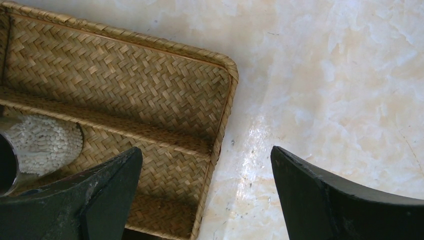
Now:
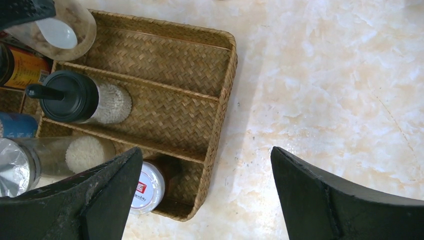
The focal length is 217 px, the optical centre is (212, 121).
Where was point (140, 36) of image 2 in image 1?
[89, 38]
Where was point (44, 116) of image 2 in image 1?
out of view
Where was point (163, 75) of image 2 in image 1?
[126, 99]
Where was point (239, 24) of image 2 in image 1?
[237, 29]
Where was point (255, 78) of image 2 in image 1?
[256, 107]
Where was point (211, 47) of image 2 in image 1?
[196, 62]
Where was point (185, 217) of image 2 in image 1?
out of view
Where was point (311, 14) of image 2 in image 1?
[337, 22]
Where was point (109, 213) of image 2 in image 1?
on the gripper
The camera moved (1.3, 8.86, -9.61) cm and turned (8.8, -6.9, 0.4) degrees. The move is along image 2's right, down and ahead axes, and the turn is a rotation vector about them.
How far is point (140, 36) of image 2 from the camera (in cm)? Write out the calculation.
In image 1: (89, 38)
Lens distortion: small
With the camera's turn undone = (89, 38) rotated by (-8.8, 6.9, -0.4) degrees = (125, 79)
Shift in y = 79 - 36 = 43 px
Pixels from centre = 79 - 121 = -42 px
Depth = (focal length · move down - pixels from centre · move ahead) / shift = (217 · 8.86 - (-42) · (-9.61)) / 43 = (1922.62 - 403.62) / 43 = 1519 / 43 = 35.3 cm
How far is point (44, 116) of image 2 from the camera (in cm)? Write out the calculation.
In image 1: out of view, so can't triangulate
Depth by eye ≈ 30.9 cm
